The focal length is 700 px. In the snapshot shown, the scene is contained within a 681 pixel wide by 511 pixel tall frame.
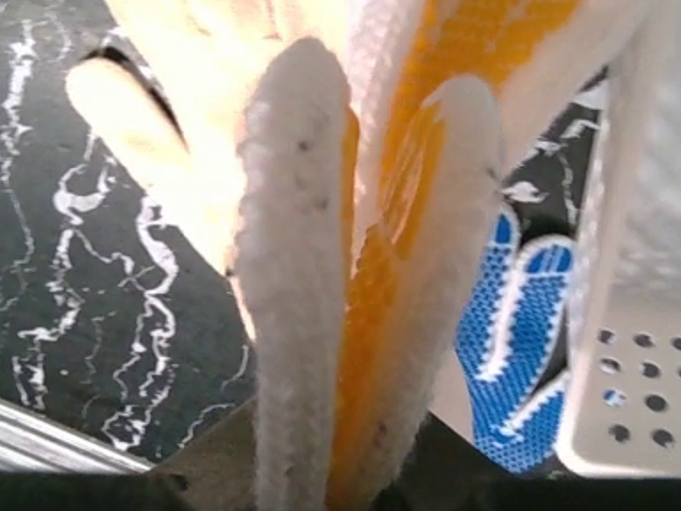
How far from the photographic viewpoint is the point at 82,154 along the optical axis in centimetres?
30.3

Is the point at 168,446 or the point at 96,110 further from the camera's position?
the point at 168,446

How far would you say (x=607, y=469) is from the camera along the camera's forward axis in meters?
0.233

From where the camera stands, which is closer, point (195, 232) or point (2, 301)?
point (195, 232)

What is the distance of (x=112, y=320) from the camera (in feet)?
1.199

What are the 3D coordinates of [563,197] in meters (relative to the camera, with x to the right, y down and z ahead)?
(0.087, -0.023, 0.270)

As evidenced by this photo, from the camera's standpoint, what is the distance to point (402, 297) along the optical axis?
8.5 centimetres

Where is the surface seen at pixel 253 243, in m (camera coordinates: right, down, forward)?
(-0.009, -0.001, 0.075)

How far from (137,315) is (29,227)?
68 millimetres

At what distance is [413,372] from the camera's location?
0.278ft

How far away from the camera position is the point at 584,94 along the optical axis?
0.244 meters

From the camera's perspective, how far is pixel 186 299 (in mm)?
344

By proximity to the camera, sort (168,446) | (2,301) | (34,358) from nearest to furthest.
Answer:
(2,301) < (34,358) < (168,446)

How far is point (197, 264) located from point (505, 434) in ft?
0.575

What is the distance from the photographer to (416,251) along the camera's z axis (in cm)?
8.4

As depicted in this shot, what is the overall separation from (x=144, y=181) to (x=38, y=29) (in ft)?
0.234

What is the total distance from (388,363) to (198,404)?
32.8cm

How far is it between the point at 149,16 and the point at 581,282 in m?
0.183

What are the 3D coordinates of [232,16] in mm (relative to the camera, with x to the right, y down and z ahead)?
(-38, -84, 246)

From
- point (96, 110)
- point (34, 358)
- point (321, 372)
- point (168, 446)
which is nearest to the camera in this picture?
point (321, 372)

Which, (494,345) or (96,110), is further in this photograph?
(494,345)

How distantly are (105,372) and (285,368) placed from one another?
1.135 ft

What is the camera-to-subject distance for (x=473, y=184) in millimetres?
83
